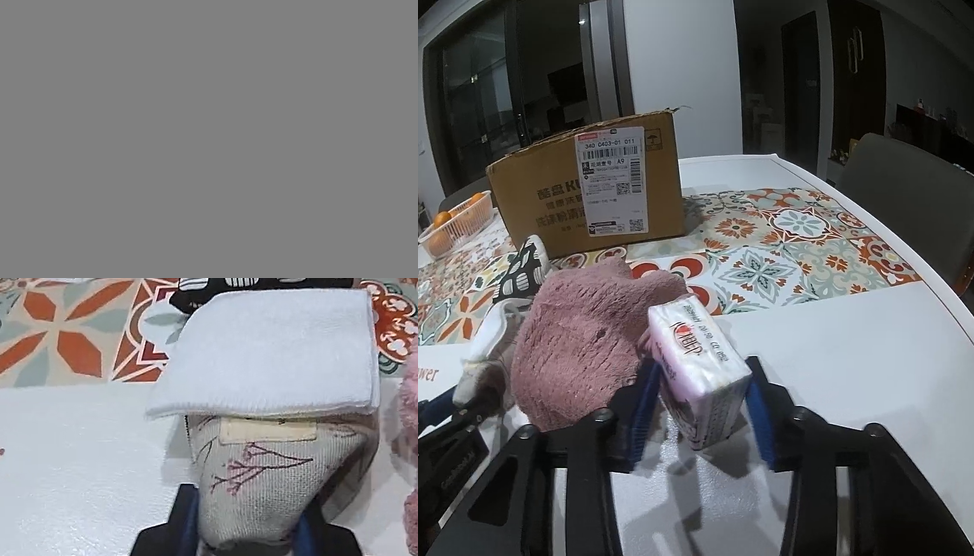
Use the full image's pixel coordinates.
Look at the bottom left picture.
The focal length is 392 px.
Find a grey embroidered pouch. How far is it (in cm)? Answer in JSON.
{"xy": [268, 480], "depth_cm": 10.5}
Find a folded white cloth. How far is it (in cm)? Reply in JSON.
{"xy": [268, 359], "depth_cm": 12.4}
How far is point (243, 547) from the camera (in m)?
0.127
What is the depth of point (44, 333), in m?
0.206
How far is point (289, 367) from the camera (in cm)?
12.0
